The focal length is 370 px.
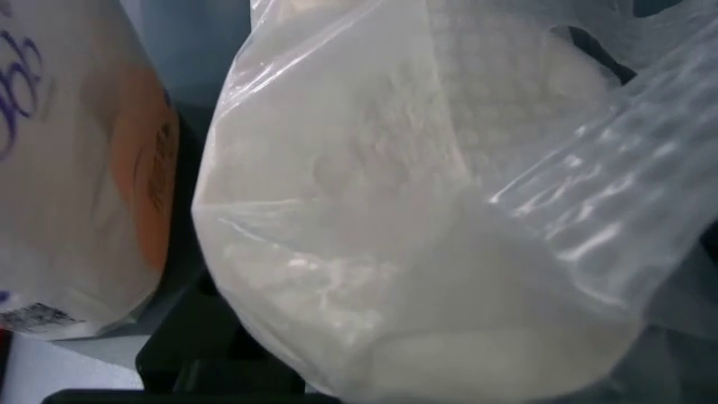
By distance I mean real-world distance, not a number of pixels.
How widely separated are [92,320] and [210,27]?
8.98 inches

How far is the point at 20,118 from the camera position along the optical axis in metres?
0.12

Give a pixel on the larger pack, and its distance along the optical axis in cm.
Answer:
(77, 168), 14.8 cm

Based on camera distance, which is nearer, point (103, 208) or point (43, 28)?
point (43, 28)

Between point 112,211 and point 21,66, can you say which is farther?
point 112,211

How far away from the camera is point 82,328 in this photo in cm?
18.2

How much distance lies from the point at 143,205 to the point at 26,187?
2.89 inches

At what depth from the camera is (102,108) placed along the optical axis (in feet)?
0.54

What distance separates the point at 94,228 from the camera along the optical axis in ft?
0.53

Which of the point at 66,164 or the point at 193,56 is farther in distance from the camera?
the point at 193,56

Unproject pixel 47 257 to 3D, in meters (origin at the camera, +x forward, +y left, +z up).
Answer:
(0.140, 0.117, -0.020)

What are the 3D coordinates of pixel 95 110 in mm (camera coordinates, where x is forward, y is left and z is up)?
(159, 112, 41)

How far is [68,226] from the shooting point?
0.479 feet

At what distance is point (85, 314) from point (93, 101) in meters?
0.10

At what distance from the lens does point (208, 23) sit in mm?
295

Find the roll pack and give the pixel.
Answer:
(392, 225)

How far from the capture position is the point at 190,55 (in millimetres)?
275

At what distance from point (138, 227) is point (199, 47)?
0.16 meters

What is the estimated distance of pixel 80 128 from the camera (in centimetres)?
14.9
